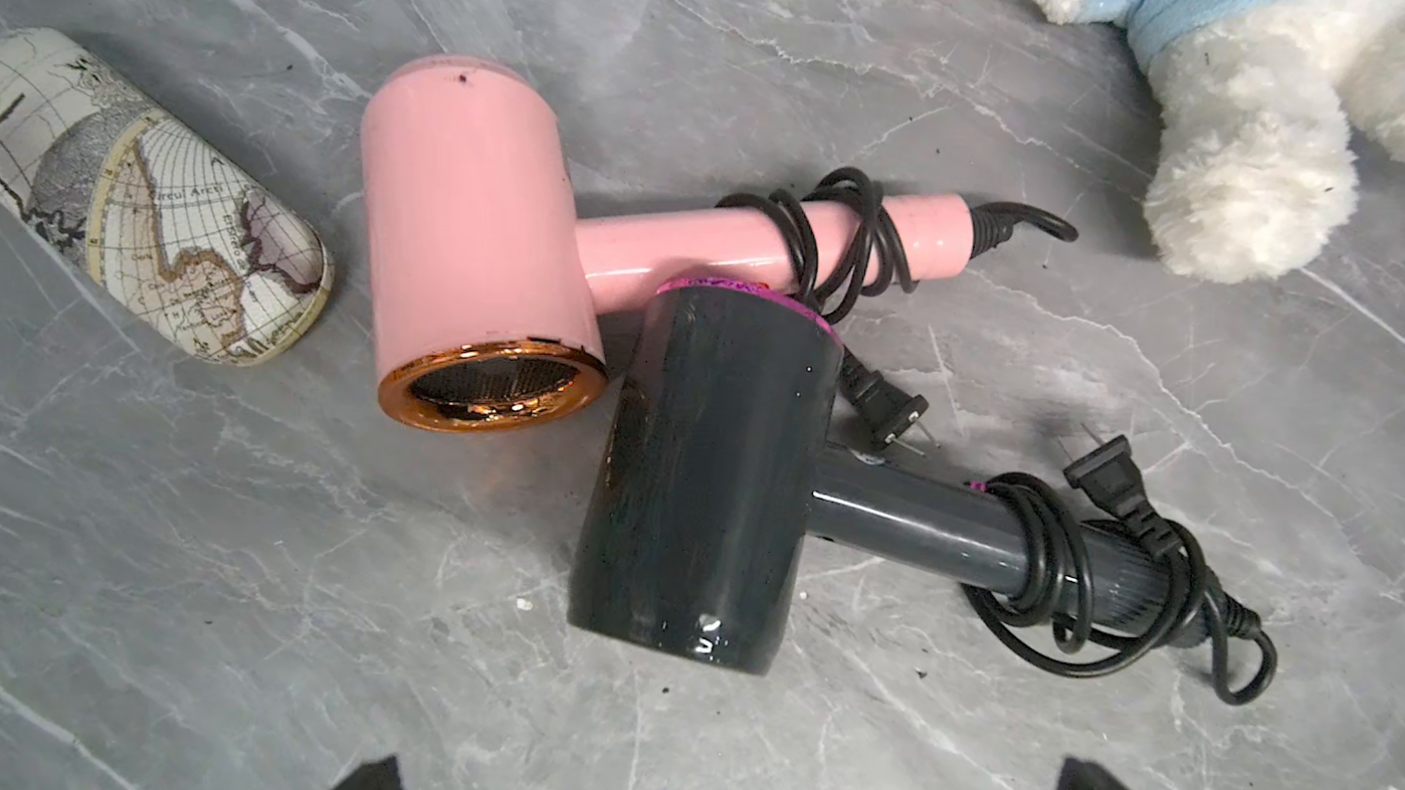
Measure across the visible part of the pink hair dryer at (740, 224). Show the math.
Physical size ≈ 26.1 cm
Edge pixels: (370, 248), (1030, 207)
Size in the image = √((1030 − 370)² + (248 − 207)²) = 661 px
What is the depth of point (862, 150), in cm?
33.2
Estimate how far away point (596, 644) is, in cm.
25.1
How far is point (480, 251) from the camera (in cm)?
21.5
